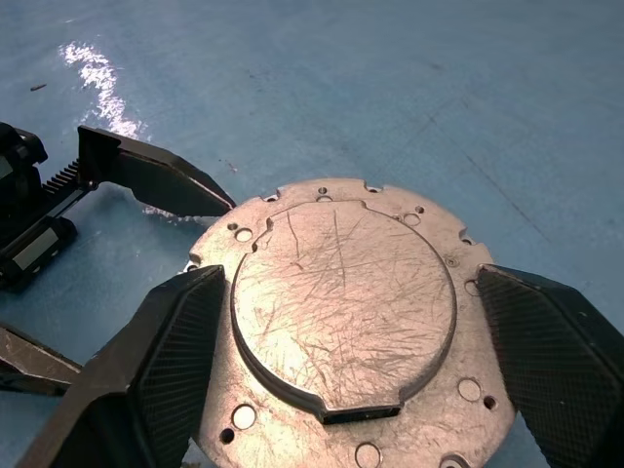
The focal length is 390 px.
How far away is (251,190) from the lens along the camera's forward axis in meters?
0.180

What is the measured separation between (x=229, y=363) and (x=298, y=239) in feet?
0.120

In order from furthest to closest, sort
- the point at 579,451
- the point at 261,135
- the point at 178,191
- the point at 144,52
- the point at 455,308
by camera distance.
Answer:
the point at 144,52 > the point at 261,135 > the point at 178,191 > the point at 455,308 > the point at 579,451

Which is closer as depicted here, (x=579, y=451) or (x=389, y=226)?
(x=579, y=451)

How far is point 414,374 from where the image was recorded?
0.080 m

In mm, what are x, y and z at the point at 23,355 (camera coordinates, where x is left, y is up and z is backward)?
(80, -33, -107)

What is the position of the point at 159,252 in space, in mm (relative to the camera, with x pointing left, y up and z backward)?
(62, -7, -161)

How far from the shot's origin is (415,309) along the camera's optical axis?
0.292 ft

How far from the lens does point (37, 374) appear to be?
0.105 metres

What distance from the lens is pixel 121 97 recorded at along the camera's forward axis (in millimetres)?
235

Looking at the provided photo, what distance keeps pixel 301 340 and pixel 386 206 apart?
0.165 ft

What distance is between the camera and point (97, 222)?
17.3 centimetres

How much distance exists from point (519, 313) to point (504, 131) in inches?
5.79

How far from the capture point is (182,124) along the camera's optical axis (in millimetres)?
214

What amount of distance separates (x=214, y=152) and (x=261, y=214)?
9.7cm

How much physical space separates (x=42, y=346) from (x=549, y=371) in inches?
5.04

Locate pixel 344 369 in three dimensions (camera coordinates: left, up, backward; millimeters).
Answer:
(-8, -28, -80)

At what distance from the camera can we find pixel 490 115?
0.205 meters

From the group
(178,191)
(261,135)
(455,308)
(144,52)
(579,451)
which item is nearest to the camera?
(579,451)

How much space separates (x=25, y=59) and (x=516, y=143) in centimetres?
32.4

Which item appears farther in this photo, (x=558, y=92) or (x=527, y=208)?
(x=558, y=92)

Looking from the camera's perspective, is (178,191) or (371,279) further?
(178,191)

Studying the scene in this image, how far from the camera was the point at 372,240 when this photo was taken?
0.103 metres
